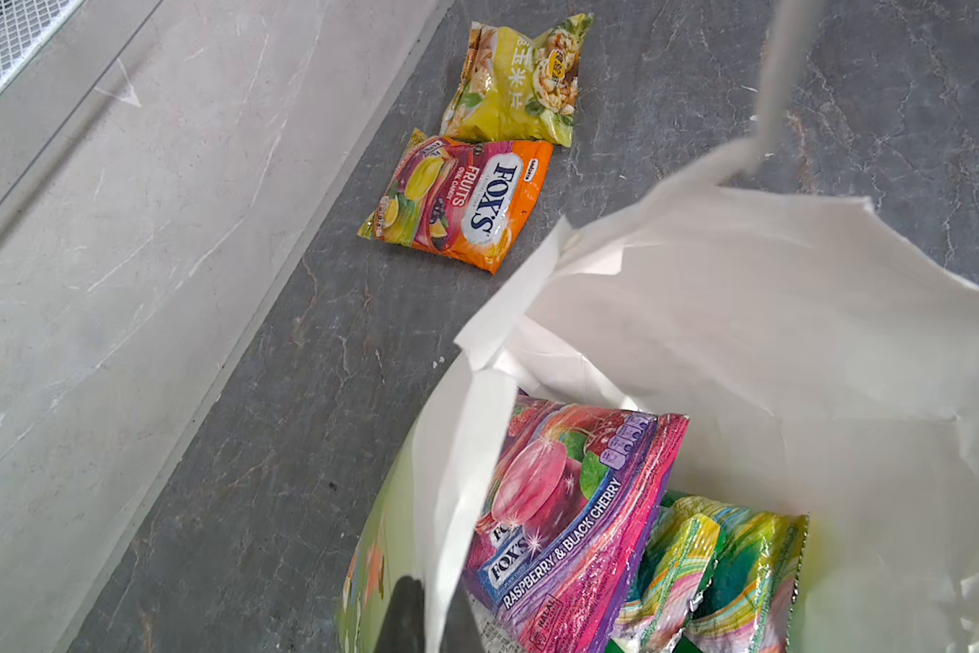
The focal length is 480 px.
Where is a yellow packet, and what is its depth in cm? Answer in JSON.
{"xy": [518, 81], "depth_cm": 46.1}
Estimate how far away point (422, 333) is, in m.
0.443
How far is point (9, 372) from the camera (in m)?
0.374
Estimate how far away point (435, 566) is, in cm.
7.8
